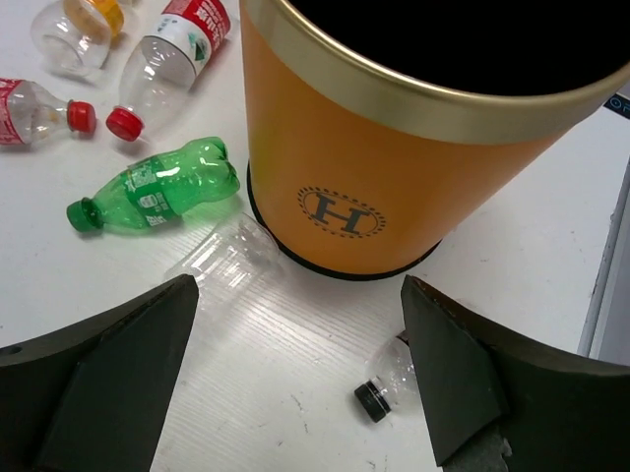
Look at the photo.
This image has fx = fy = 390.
When a scanner sweeps this picture from top to bottom, does it reach the yellow cap at column 80, row 15 later than the red cap at column 123, row 123?
Options: no | yes
no

From the camera's view, does the red cap at column 123, row 123 add to the count of things on the gripper's right side?
Options: no | yes
no

If a horizontal line swept up the image from its bottom edge, which would it touch first, the red cap at column 123, row 123 or the yellow cap at column 80, row 15?
Options: the red cap | the yellow cap
the red cap

To centre the red cap at column 123, row 123 in view, should the wrist camera pan right or left?
Options: right | left
left

